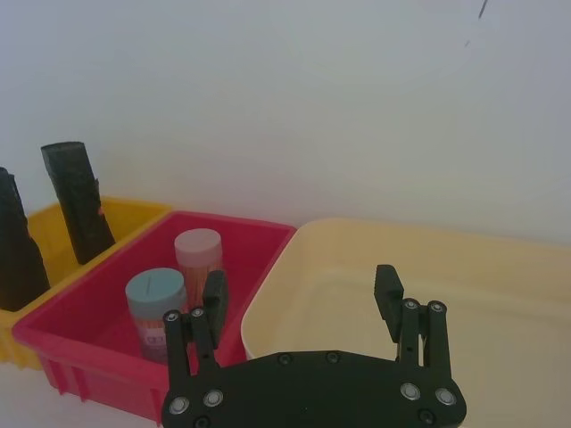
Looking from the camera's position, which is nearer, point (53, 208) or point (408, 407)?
point (408, 407)

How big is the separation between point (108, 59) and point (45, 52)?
0.103 m

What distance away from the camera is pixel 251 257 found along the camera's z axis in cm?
45.7

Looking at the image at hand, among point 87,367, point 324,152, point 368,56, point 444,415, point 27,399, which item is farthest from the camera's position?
point 324,152

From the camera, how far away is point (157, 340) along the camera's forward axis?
0.304 m

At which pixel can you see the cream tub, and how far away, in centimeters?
(464,267), 41.4 centimeters

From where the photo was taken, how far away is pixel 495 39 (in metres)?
0.330

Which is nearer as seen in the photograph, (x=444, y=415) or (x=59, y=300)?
(x=444, y=415)

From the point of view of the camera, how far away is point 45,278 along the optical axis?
363 millimetres

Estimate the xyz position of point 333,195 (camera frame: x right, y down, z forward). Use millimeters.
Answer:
(60, -24, 460)

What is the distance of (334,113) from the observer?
410mm

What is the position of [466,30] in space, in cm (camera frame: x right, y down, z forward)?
(17.2, -17.6, 33.3)

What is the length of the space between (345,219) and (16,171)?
0.572 m

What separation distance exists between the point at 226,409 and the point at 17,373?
1.103 ft

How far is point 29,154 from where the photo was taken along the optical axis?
22.91 inches

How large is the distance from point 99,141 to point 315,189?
1.128ft

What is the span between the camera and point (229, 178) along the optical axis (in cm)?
49.5

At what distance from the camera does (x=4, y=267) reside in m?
0.326
